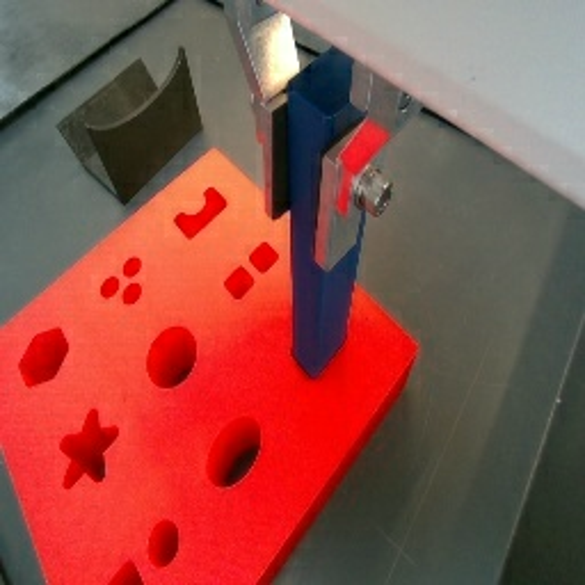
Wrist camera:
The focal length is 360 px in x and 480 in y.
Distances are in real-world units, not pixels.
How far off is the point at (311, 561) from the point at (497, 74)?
23.6 cm or so.

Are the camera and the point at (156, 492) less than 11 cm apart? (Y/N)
N

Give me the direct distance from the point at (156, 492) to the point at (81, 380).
I get 8.5 cm.

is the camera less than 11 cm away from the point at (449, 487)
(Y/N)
N

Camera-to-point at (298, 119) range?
About 12.0 cm from the camera.

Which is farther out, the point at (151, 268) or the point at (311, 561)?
Looks like the point at (151, 268).

